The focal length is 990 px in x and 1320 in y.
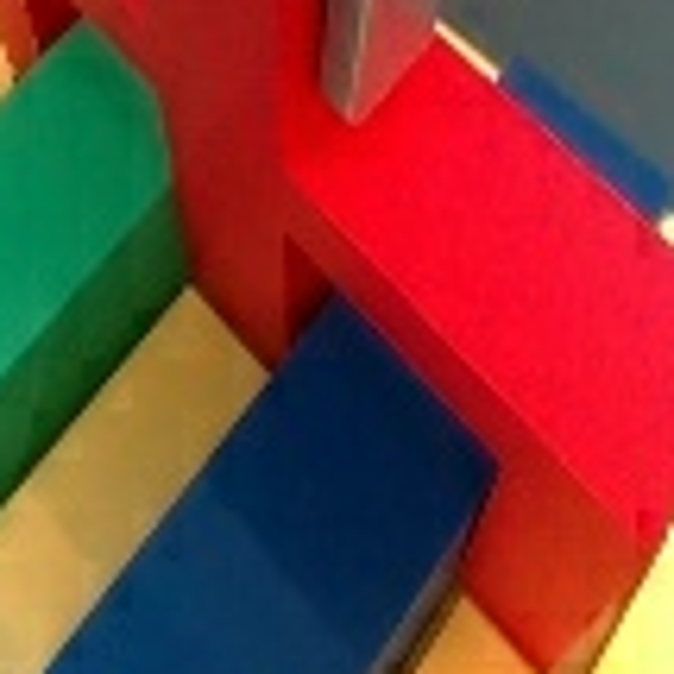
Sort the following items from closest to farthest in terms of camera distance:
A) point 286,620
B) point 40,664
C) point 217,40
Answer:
point 217,40 < point 286,620 < point 40,664

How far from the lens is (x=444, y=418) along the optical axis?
6.84 inches

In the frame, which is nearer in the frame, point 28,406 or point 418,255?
point 418,255

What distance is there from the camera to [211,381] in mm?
206

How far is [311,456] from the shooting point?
17.1cm

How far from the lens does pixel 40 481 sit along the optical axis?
0.20 metres

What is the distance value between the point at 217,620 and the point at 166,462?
4.4cm

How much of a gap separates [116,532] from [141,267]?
39 millimetres

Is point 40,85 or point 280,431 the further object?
point 40,85

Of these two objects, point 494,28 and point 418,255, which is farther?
point 494,28

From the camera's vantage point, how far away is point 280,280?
0.17 m

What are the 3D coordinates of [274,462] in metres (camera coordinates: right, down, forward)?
(-0.011, 0.016, 0.170)

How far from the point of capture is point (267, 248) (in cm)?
16.8

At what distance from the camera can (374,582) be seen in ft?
0.54

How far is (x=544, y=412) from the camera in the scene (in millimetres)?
135

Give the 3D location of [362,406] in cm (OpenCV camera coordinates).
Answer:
(0.4, 0.9, 17.4)

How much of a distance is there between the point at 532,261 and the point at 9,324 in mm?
95

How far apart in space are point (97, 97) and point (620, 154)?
103mm

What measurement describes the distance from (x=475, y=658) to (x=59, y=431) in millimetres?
87

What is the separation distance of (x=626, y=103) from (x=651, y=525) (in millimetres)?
188

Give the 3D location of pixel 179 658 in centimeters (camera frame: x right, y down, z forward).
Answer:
(-2.5, 3.7, 15.8)

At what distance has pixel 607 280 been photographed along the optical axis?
14.0cm

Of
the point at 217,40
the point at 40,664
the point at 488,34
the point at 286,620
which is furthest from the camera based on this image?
the point at 488,34
